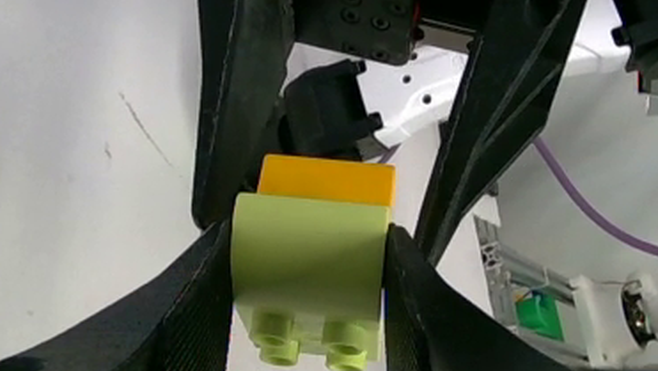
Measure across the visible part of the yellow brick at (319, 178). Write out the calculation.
Physical span ≈ 3.1 cm
Edge pixels: (261, 173), (395, 186)
Span in the image = √((395 - 261)² + (186 - 173)²) = 135 px
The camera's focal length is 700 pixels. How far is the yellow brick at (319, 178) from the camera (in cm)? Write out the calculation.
Depth = focal length × physical span / span in the image = 700 × 3.1 / 135 = 16.1 cm
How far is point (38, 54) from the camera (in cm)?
49.8
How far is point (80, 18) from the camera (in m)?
0.55
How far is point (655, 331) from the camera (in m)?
1.10
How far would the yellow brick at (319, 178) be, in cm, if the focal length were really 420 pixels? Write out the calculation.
Depth = focal length × physical span / span in the image = 420 × 3.1 / 135 = 9.6 cm
